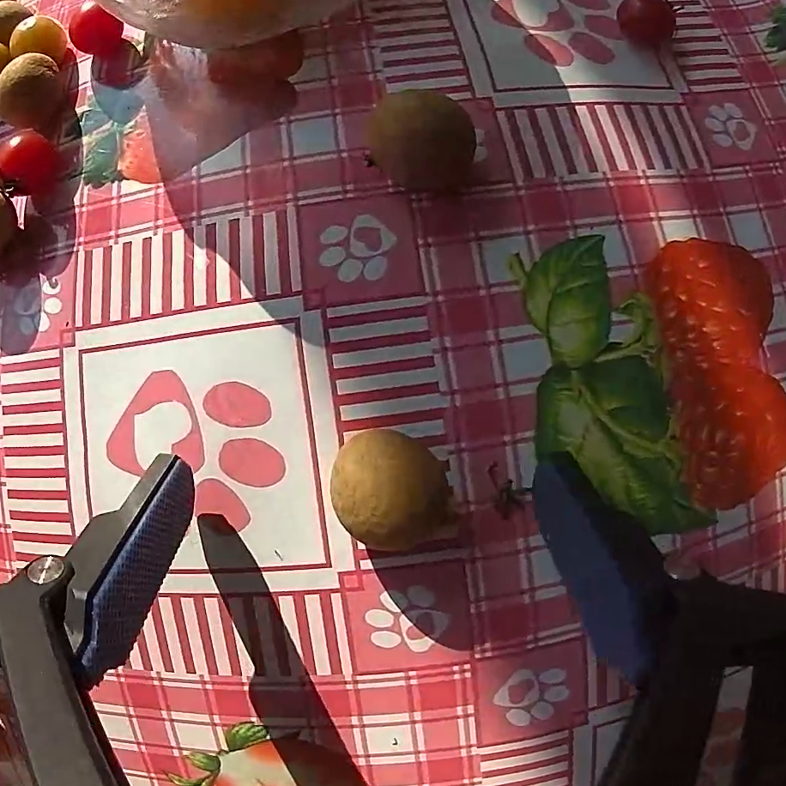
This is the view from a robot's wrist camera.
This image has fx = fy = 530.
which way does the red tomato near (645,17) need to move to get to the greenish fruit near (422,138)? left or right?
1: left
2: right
1
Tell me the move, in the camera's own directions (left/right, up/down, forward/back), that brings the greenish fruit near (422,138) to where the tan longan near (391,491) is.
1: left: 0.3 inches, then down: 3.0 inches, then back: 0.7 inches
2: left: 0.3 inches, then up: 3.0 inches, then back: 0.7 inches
1
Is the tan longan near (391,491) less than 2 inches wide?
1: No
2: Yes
2
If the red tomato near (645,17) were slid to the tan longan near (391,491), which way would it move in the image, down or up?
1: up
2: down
2
